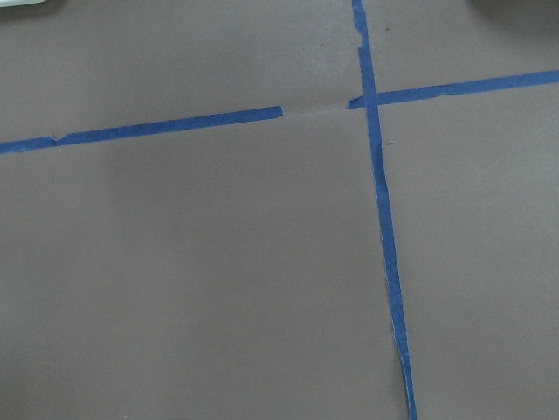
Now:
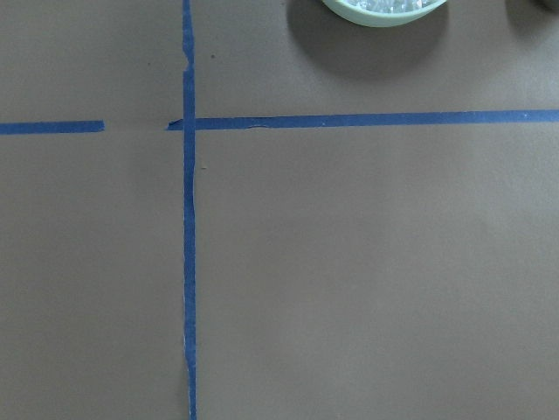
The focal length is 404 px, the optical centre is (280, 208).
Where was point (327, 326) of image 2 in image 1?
[548, 299]
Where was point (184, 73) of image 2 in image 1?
[359, 50]
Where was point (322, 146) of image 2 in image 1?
[516, 108]
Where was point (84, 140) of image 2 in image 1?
[263, 127]
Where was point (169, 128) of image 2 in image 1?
[349, 106]
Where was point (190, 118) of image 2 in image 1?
[371, 94]
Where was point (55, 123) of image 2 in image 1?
[232, 114]
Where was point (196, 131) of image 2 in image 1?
[379, 106]
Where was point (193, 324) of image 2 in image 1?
[400, 308]
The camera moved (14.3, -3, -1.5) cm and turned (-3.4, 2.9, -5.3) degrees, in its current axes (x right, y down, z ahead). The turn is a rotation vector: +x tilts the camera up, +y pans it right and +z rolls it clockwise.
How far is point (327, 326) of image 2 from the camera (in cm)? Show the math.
Same point in image 1: (548, 299)
Lens distortion: small
Without the rotation = (548, 299) rotated by (3.4, -2.9, 5.3) degrees = (508, 294)
Shift in x = 508 - 327 = 181 px
Pixels from centre = 508 - 280 = 228 px
Depth = (focal length × move right - pixels from centre × move ahead) / shift = (404 × 14.3 - 228 × (-1.5)) / 181 = (5777.2 - (-342)) / 181 = 6119.2 / 181 = 33.8 cm
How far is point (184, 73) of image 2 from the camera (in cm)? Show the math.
Same point in image 1: (359, 50)
Lens distortion: small
Without the rotation = (359, 50) rotated by (3.4, -2.9, 5.3) degrees = (355, 31)
Shift in x = 355 - 184 = 171 px
Pixels from centre = 355 - 280 = 75 px
Depth = (focal length × move right - pixels from centre × move ahead) / shift = (404 × 14.3 - 75 × (-1.5)) / 171 = (5777.2 - (-112.5)) / 171 = 5889.7 / 171 = 34.4 cm
